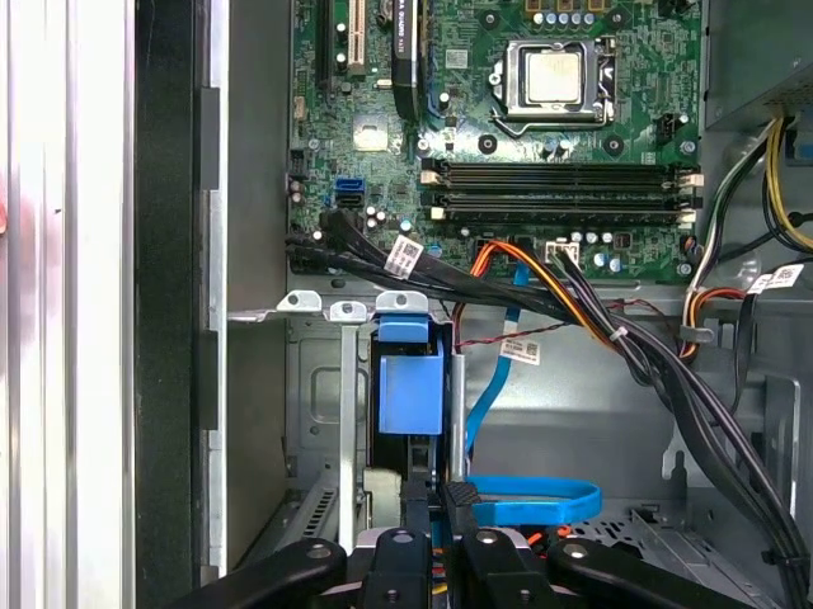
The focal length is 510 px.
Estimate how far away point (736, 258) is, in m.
0.307
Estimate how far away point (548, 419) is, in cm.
32.4
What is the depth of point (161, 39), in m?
0.152
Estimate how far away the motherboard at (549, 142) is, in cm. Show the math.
Real size ≈ 24.7 cm
Edge pixels: (290, 142), (699, 142)
Size in the image = 699 - 290 = 409 px
Depth = focal length · real size / size in the image = 510 · 24.7 / 409 = 30.8 cm
